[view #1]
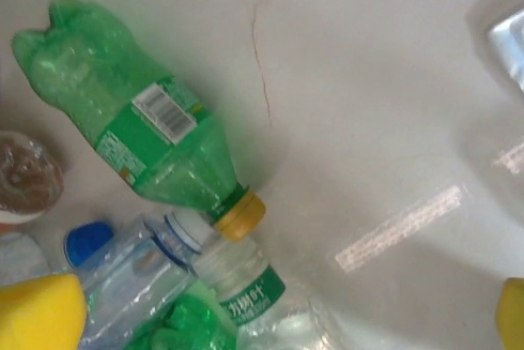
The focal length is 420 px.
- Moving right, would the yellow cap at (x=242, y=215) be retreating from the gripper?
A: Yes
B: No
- B
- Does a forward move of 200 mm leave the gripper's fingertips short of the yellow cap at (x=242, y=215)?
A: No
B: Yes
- A
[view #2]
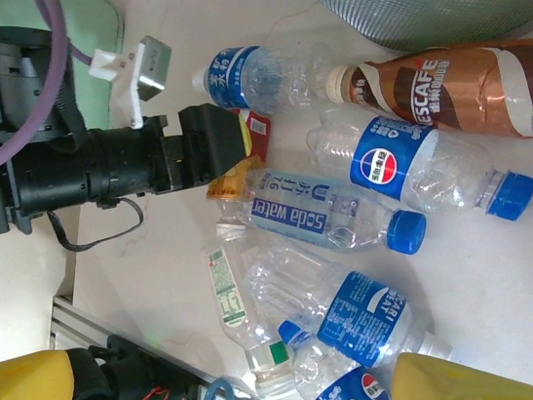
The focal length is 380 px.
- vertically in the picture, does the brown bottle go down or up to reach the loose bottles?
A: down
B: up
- A
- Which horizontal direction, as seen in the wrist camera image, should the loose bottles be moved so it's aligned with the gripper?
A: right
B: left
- B
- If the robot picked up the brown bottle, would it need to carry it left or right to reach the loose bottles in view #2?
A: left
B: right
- A
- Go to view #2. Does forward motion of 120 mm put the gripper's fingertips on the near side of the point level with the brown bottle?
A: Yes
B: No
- A
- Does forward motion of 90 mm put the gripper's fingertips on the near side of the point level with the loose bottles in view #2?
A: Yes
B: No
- A
